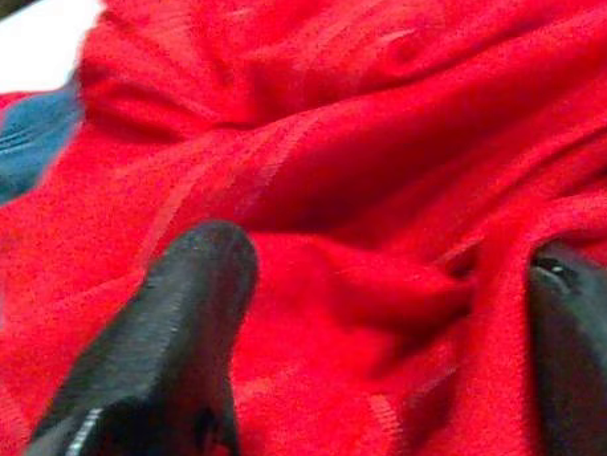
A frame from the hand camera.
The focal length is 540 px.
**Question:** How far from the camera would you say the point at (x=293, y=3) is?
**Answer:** Roughly 0.162m

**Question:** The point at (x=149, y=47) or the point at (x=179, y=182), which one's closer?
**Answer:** The point at (x=179, y=182)

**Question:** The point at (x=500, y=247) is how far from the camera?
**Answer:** Roughly 0.097m

